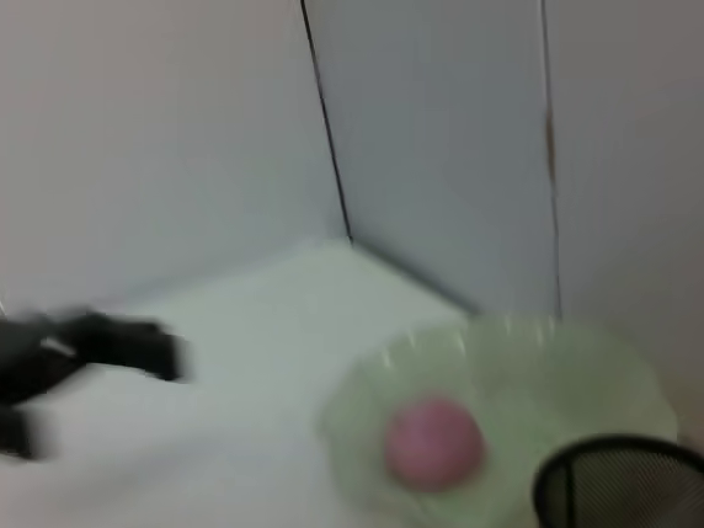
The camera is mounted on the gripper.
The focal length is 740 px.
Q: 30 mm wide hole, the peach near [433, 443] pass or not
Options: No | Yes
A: No
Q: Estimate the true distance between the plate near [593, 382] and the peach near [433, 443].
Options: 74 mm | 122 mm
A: 122 mm
